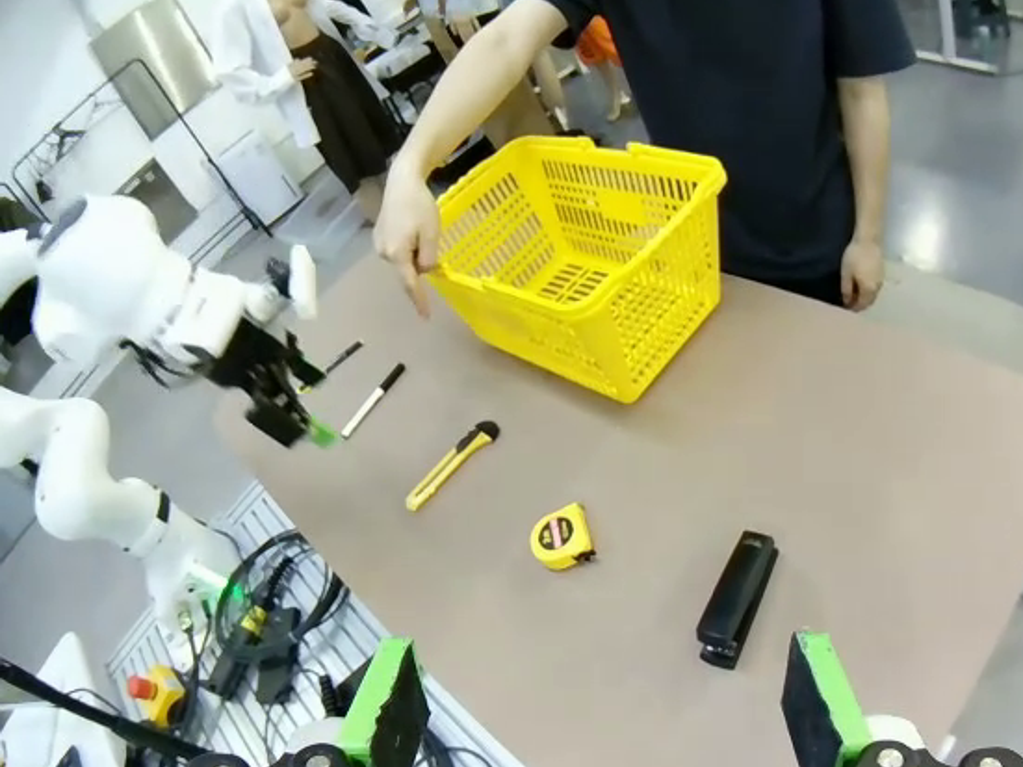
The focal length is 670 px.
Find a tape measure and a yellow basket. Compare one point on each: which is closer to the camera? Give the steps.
Tape measure: at (563, 543), depth ≈ 65.7 cm
Yellow basket: at (580, 247), depth ≈ 93.5 cm
Depths: 65.7 < 93.5
Closer: tape measure
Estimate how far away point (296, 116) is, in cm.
201.2
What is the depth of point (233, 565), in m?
1.014
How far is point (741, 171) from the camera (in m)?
0.865
